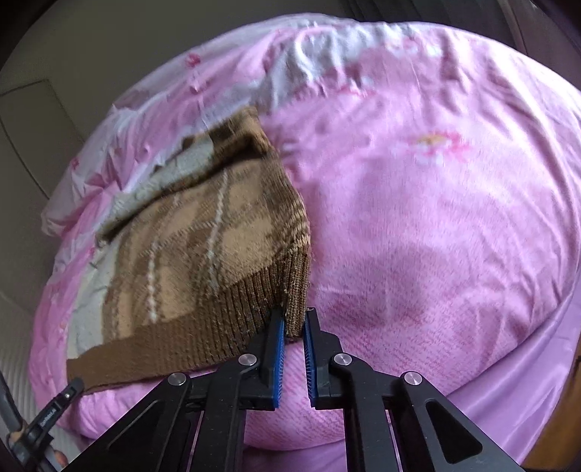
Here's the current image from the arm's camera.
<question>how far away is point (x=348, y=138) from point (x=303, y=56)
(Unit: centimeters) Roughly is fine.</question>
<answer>About 26 cm</answer>
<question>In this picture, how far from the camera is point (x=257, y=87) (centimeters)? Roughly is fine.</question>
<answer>About 39 cm</answer>
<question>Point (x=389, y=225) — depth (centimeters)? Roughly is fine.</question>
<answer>About 13 cm</answer>
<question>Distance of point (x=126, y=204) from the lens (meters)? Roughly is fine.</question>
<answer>About 0.31 m</answer>
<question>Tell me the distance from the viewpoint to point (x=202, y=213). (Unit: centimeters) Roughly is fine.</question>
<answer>About 22 cm</answer>
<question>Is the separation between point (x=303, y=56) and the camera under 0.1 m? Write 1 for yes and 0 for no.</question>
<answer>0</answer>
